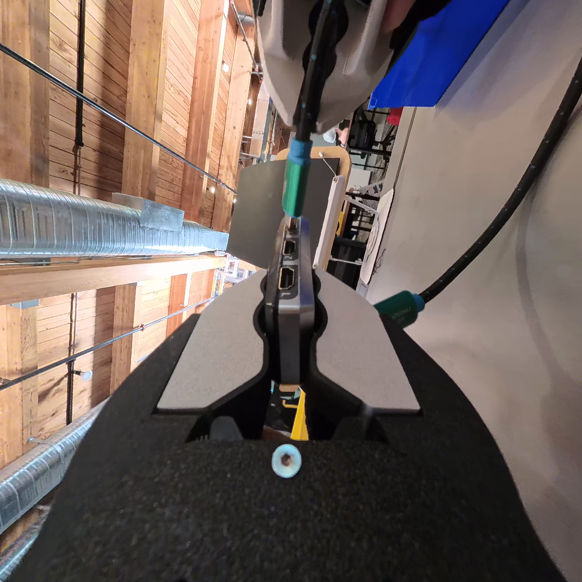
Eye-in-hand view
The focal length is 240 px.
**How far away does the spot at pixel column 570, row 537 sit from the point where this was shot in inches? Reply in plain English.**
4 inches.

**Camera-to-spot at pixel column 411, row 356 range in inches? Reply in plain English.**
It's 3 inches away.

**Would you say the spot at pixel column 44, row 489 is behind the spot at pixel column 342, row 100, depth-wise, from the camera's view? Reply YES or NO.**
YES

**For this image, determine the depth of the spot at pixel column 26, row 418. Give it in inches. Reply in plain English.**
Roughly 91 inches from the viewpoint.

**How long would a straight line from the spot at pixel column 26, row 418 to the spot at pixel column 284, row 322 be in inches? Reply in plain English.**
That's roughly 141 inches.

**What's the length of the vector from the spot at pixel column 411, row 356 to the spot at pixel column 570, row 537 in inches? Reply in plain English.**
4 inches

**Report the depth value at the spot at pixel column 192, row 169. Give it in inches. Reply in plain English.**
The camera is 163 inches from the spot at pixel column 192, row 169.

